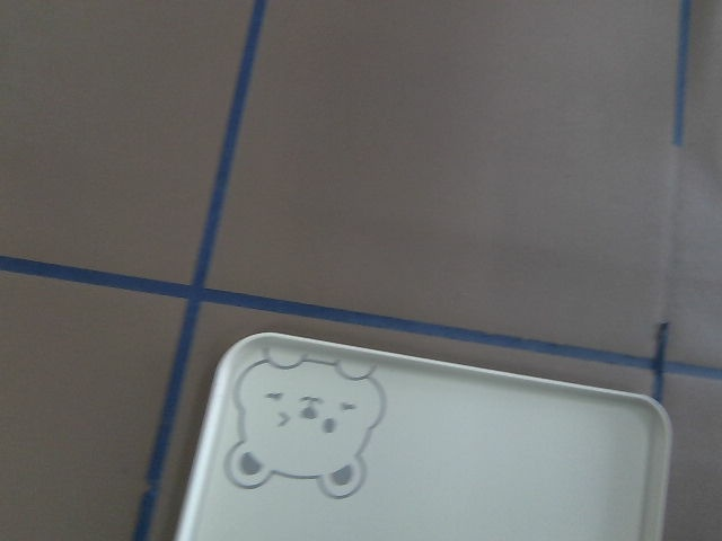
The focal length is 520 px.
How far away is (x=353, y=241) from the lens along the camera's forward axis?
1.371 ft

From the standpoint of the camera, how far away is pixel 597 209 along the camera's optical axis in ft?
1.541

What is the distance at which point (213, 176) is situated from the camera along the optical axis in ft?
1.315

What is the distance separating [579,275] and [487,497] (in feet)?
0.662

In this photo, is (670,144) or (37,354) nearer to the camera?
(37,354)

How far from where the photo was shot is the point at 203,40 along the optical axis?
41.3 cm

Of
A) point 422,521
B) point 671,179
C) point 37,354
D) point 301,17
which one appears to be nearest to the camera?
point 37,354

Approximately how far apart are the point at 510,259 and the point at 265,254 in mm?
204

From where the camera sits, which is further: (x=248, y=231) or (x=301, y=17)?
(x=301, y=17)

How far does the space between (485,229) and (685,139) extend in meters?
0.231

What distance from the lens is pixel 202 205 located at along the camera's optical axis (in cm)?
39.6

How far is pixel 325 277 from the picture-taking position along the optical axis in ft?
1.343

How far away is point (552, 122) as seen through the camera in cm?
47.1

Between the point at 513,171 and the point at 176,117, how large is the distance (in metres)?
0.281

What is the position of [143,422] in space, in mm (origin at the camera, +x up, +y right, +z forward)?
(-104, -153, 368)

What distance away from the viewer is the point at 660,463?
0.445m

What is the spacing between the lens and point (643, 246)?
1.559 ft

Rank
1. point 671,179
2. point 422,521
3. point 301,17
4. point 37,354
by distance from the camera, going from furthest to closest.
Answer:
1. point 671,179
2. point 301,17
3. point 422,521
4. point 37,354

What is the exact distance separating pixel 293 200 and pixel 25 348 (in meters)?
0.215

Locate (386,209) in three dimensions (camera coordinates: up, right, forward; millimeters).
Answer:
(53, 20, 427)

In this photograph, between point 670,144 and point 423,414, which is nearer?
point 423,414

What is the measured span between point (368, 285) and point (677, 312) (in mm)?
288

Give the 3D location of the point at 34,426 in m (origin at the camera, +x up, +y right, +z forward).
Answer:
(-0.104, -0.221, 0.354)
